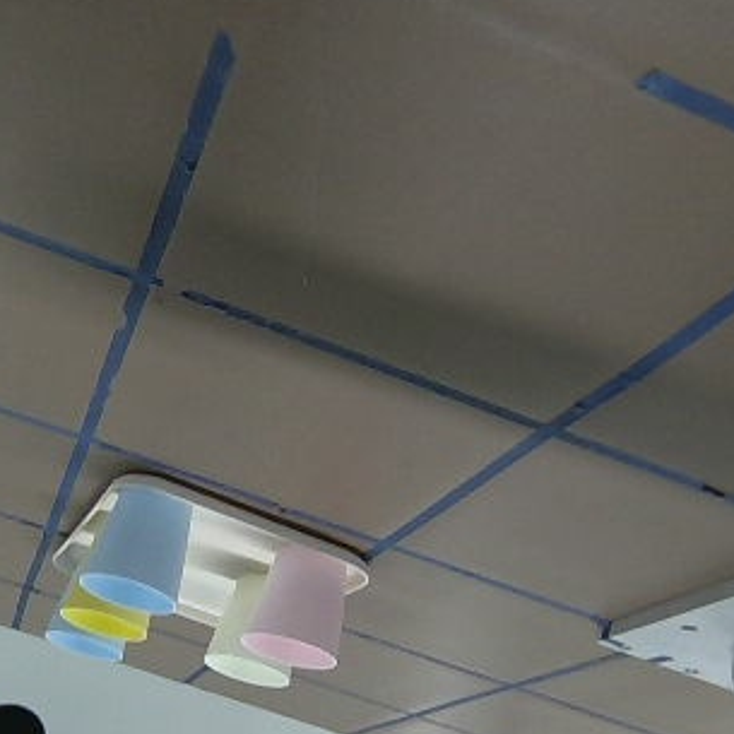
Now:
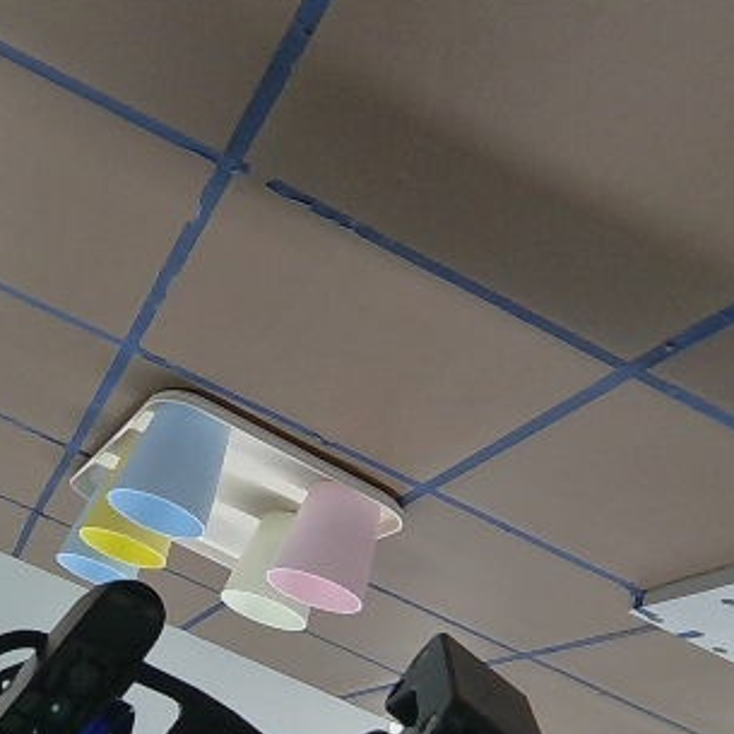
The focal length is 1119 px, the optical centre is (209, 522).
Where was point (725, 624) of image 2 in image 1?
[689, 648]
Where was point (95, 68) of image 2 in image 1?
[6, 208]
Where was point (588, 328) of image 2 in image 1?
[501, 397]
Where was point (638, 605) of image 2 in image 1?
[606, 635]
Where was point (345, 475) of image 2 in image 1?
[307, 538]
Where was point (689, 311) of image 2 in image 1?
[590, 377]
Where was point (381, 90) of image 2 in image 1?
[268, 210]
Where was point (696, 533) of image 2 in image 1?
[644, 567]
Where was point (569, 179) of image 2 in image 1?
[453, 273]
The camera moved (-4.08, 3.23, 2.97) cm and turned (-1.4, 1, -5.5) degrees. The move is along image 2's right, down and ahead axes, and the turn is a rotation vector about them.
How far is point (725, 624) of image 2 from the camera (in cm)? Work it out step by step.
Same point in image 1: (689, 648)
Lens distortion: small
With the camera's turn undone = (689, 648) rotated by (1.4, -1, 5.5) degrees = (652, 664)
Disparity in x = 652 − 725 = -73 px
Pixels from centre = 652 − 209 = 443 px
Depth = (focal length × move right − pixels from centre × move ahead) / disparity = (1119 × (-4.08) − 443 × 2.97) / (-73) = (-4565.52 − 1315.71) / (-73) = -5881.23 / (-73) = 80.6 cm
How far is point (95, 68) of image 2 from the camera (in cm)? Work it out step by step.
Same point in image 1: (6, 208)
Lens distortion: small
With the camera's turn undone = (6, 208) rotated by (1.4, -1, 5.5) degrees = (17, 158)
Disparity in y = 158 − 68 = 90 px
Pixels from centre = 158 − 522 = -364 px
Depth = (focal length × move down − pixels from centre × move ahead) / disparity = (1119 × 3.23 − (-364) × 2.97) / 90 = (3614.37 − (-1081.08)) / 90 = 4695.45 / 90 = 52.2 cm
